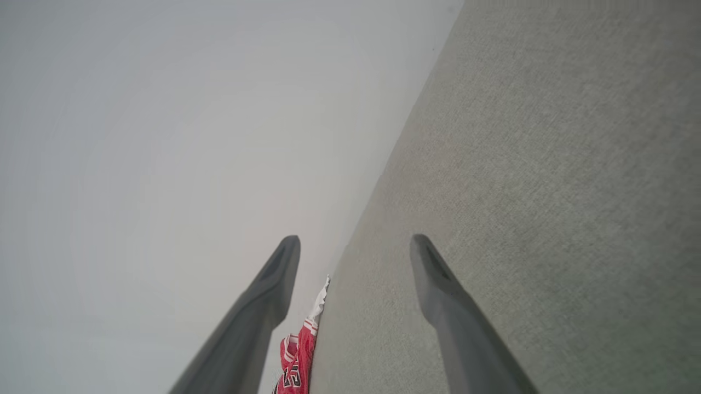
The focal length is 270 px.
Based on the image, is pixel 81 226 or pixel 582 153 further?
pixel 81 226

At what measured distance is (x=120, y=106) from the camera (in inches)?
20.51

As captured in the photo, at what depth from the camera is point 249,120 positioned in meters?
0.57

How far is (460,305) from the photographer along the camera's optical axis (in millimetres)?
72

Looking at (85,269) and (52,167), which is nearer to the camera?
(52,167)

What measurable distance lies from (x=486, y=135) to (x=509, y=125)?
2.0cm

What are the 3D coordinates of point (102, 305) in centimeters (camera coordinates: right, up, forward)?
(-78.3, -34.4, 82.9)

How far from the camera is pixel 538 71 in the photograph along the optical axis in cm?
17.2

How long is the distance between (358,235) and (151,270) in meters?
0.67

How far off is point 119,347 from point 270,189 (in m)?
0.90

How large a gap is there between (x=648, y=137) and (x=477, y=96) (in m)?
0.13

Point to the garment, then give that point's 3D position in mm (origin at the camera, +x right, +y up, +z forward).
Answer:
(298, 355), at (-103, -325, 549)

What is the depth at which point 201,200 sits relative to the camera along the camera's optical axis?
2.148 feet

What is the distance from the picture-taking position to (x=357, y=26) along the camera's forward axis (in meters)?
0.49

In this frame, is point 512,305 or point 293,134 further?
point 293,134

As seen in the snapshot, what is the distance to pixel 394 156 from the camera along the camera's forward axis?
1.303ft

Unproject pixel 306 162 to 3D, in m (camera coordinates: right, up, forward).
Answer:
(-0.099, 0.077, 0.622)

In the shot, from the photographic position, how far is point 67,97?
49.9 cm
